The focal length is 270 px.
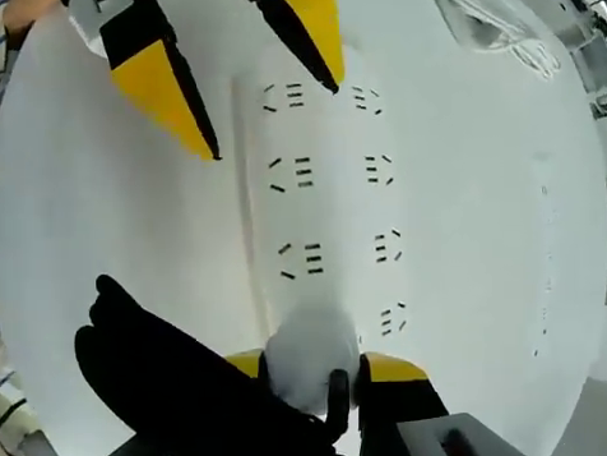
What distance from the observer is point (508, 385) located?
0.739 ft

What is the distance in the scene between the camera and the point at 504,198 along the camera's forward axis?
0.22 metres

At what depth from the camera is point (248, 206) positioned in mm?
163

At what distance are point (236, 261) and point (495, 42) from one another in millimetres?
377

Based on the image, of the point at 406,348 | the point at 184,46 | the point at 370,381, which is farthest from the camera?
the point at 406,348

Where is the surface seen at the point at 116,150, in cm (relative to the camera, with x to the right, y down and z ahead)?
(-11.9, -5.0, 13.8)

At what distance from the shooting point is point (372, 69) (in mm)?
188

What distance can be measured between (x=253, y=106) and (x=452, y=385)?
0.29m

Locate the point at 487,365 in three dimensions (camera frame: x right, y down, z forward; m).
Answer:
(0.194, 0.145, 0.211)

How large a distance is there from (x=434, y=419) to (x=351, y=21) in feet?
0.91

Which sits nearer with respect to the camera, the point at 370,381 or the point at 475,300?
the point at 370,381

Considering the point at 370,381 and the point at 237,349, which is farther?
the point at 237,349

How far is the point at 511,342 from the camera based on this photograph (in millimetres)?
221

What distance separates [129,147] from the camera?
0.14 m

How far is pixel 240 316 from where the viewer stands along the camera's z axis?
16.0 centimetres

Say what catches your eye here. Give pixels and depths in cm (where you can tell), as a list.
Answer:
- small white block-shaped charger (311, 344)
- power strip (324, 208): 15.3 cm
- white tabletop (485, 252): 20.8 cm
- thick black coiled cable (185, 399)

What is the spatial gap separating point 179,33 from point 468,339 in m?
0.35

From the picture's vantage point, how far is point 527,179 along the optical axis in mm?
229
